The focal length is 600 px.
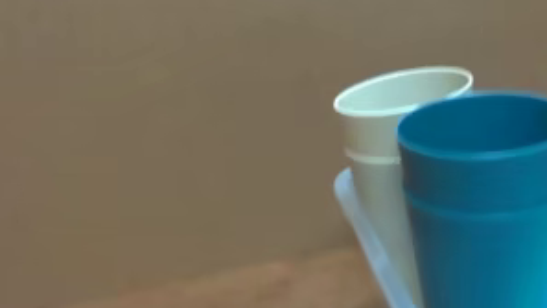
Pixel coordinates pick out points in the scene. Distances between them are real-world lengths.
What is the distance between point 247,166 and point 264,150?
0.03 m

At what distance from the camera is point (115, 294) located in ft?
2.22

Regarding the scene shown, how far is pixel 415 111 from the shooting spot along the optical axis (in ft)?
1.06

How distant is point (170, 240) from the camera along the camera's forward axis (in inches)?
25.72

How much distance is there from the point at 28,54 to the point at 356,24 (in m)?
0.31

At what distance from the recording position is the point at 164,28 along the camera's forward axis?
579 millimetres

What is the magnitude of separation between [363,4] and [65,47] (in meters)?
0.28

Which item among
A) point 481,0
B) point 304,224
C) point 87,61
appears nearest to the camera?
point 481,0

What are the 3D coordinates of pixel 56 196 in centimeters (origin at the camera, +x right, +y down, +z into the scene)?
(-21.7, 4.2, 64.3)

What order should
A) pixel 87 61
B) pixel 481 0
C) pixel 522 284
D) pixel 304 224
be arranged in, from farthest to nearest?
pixel 304 224 → pixel 87 61 → pixel 481 0 → pixel 522 284

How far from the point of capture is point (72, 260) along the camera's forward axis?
66.6 centimetres

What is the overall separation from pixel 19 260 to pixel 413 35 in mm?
469

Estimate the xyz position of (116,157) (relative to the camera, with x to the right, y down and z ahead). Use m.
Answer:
(-0.153, 0.003, 0.625)

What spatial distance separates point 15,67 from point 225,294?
11.67 inches

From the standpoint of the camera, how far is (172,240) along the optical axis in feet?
2.14

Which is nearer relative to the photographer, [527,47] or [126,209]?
[527,47]

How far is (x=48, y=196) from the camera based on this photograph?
2.111 feet

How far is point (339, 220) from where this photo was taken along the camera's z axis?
0.64m

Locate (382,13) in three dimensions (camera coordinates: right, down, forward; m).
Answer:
(0.105, -0.134, 0.563)

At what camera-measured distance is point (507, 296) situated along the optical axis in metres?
0.28

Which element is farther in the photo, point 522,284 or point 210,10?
point 210,10

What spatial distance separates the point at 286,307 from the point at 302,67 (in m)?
0.23
